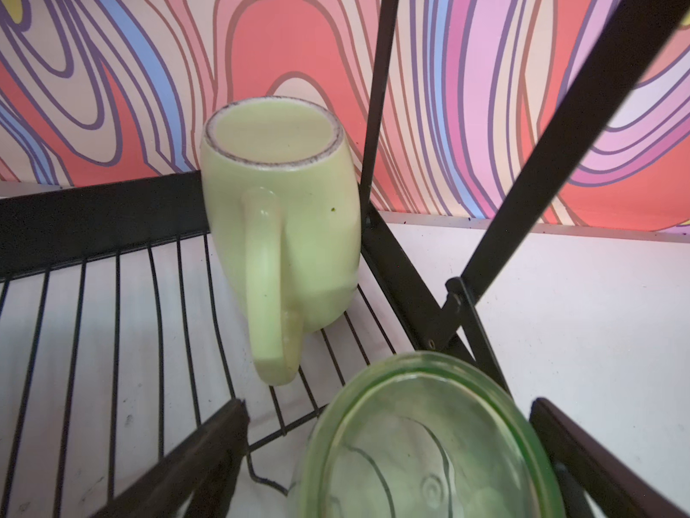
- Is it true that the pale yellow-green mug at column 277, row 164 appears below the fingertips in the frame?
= no
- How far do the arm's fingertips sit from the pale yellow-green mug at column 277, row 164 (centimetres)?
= 9.3
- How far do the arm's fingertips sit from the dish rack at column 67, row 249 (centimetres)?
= 21.8
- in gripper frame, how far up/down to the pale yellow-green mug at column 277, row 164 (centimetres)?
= 6.7 up
